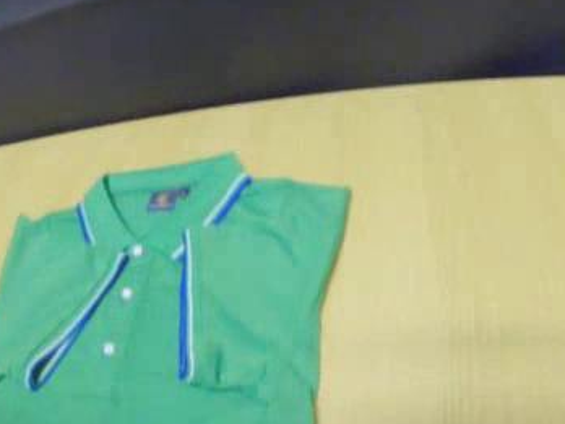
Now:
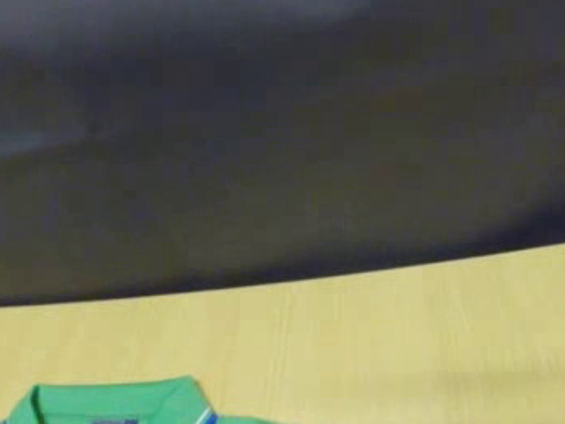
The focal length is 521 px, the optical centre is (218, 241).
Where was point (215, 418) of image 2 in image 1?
[249, 180]
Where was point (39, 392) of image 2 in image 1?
[108, 178]
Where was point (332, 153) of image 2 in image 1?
out of view
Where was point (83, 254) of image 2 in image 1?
[149, 78]
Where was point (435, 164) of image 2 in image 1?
[414, 4]
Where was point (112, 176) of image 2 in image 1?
[178, 10]
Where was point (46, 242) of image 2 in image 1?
[119, 69]
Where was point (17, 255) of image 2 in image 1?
[93, 83]
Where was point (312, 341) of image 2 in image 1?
[325, 133]
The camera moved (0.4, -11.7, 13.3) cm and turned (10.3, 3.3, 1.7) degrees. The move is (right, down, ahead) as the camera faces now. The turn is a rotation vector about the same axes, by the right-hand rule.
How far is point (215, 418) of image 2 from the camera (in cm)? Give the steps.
Match in image 1: (249, 180)
Lens distortion: too large to triangulate
Depth ≈ 34.5 cm
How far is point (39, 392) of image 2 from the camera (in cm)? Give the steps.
Match in image 1: (108, 178)
Lens distortion: too large to triangulate
Depth ≈ 40.6 cm
